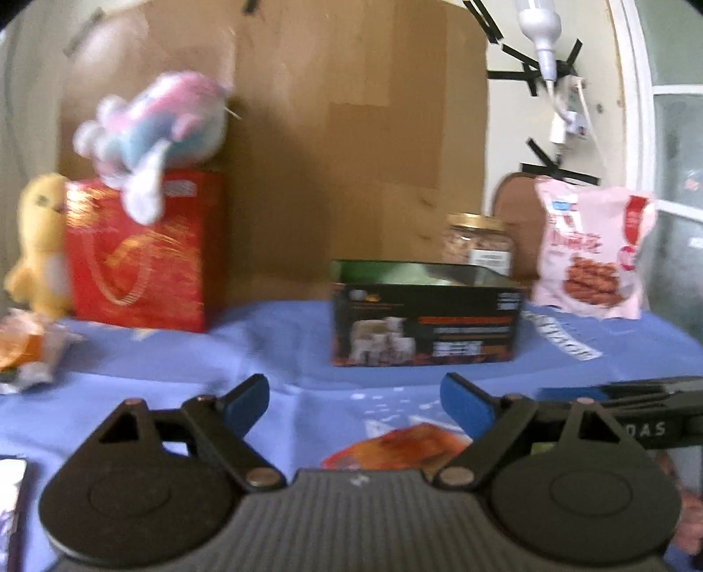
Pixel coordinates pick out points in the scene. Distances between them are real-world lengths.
1. How much distance lies between pixel column 300, row 279 and pixel column 373, row 161, point to point?
20.7 centimeters
2. How distant is pixel column 389, row 161 from pixel column 452, row 347?
29.2 centimeters
3. i need the depth for pixel column 300, row 279
49.1 centimeters
4. Find the depth of pixel column 389, row 161.
45.4 centimeters
